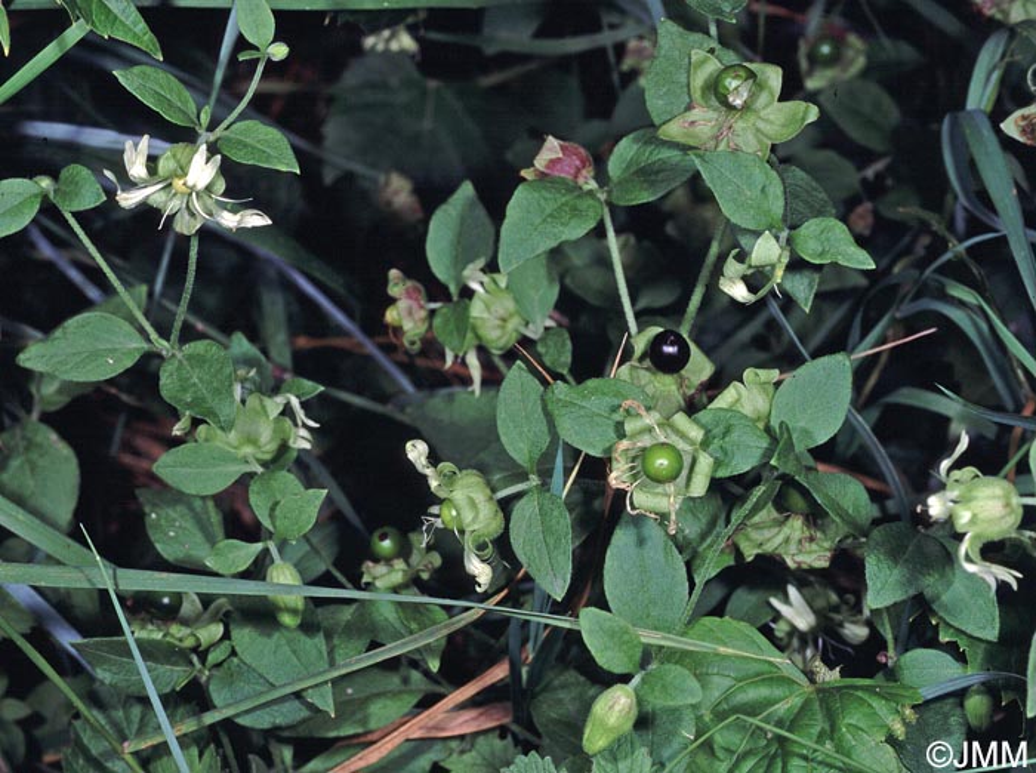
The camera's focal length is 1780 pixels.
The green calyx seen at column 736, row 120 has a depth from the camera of 30.6 cm.
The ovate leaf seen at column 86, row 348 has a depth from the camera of 31.7 cm.
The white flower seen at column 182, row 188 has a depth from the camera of 29.6 cm.
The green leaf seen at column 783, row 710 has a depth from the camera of 30.1 cm.
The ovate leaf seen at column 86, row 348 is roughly 1.2 cm across.
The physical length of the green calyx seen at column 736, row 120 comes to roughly 2.6 cm.
